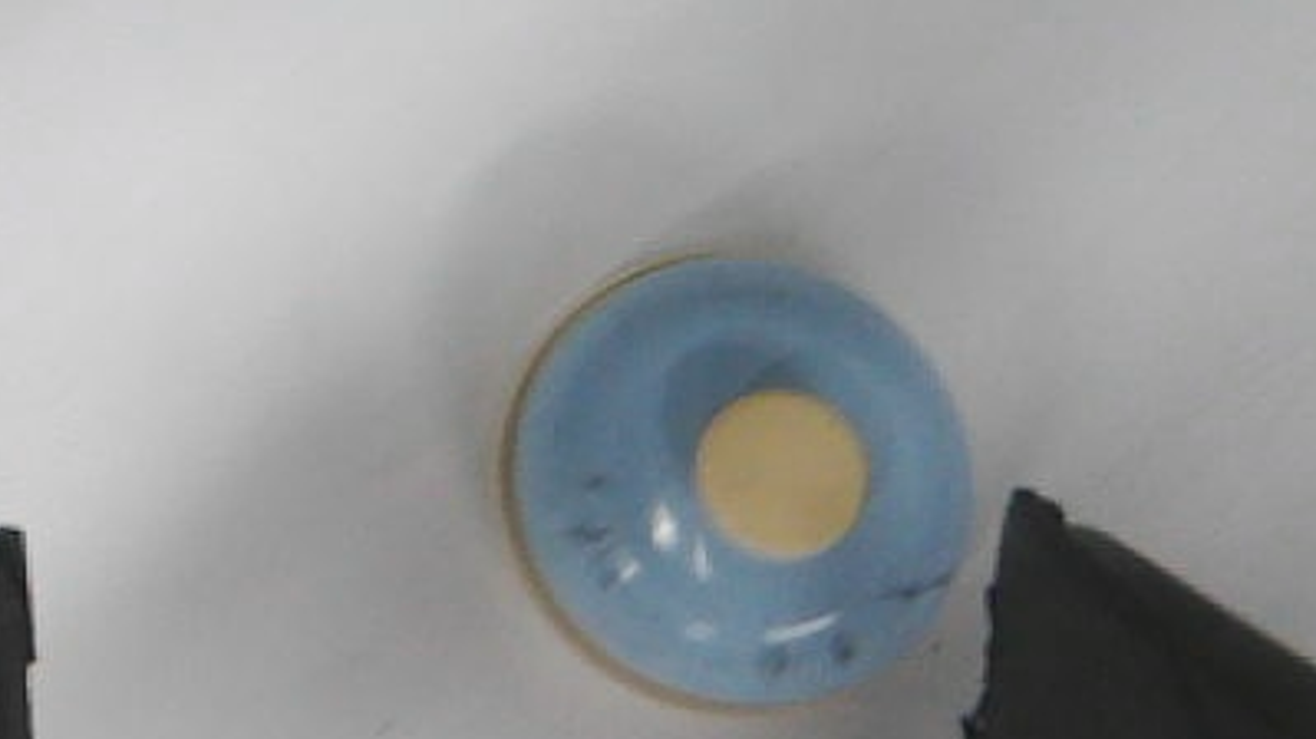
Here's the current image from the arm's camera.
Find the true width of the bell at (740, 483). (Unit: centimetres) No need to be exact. 6 centimetres wide.
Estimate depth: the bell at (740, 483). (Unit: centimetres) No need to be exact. It's about 19 centimetres away.
